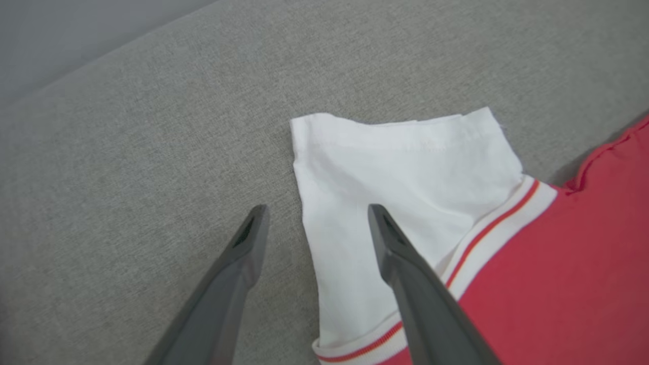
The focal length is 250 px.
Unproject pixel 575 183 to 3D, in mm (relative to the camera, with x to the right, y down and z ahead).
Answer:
(162, -7, 154)

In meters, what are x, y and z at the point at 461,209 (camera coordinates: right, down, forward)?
(0.076, 0.008, 0.138)

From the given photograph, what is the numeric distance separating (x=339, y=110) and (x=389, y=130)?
3.1cm

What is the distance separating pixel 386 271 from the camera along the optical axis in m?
0.082

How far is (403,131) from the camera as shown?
0.144 meters

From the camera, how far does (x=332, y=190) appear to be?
13.4 centimetres

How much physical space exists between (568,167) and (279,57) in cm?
20.7

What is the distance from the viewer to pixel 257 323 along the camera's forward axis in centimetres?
11.9

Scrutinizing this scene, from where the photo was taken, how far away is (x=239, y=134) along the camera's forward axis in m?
0.137

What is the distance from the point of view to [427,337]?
5.7cm

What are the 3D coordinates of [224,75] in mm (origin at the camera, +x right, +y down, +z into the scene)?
(-59, -70, 144)

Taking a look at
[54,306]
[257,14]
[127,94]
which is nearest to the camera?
[54,306]

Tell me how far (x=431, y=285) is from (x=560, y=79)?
0.217 m

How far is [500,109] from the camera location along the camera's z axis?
0.534 feet

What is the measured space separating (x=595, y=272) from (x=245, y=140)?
8.84 inches

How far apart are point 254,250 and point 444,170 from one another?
11.2cm

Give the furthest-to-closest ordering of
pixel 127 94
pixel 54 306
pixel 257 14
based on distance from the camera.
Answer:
1. pixel 257 14
2. pixel 127 94
3. pixel 54 306

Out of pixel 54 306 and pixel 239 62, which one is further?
pixel 239 62

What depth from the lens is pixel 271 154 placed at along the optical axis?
136mm

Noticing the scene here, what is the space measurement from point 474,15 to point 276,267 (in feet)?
0.737

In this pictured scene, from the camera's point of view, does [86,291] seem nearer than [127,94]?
Yes

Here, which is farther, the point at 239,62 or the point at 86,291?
the point at 239,62

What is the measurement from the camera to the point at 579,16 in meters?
0.201
